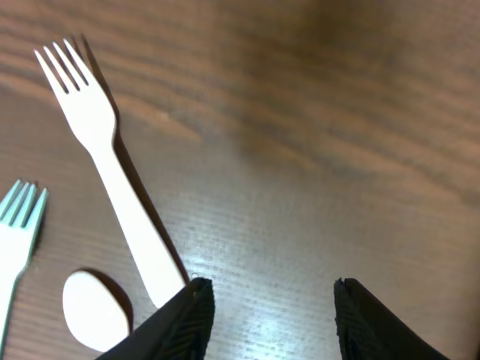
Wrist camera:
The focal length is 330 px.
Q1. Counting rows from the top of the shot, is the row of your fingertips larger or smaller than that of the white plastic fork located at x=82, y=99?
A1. larger

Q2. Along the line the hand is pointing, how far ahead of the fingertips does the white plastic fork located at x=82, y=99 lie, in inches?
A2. about 4.3 inches

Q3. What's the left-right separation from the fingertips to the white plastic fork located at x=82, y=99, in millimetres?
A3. 104 millimetres left

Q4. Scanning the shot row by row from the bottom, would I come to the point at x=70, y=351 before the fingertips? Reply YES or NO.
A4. YES

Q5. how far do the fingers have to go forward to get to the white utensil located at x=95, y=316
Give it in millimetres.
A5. about 70 millimetres

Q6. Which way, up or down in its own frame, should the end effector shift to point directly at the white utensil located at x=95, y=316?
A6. down

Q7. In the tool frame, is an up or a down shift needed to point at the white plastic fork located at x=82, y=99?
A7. up

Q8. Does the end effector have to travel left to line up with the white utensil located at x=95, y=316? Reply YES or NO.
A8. YES

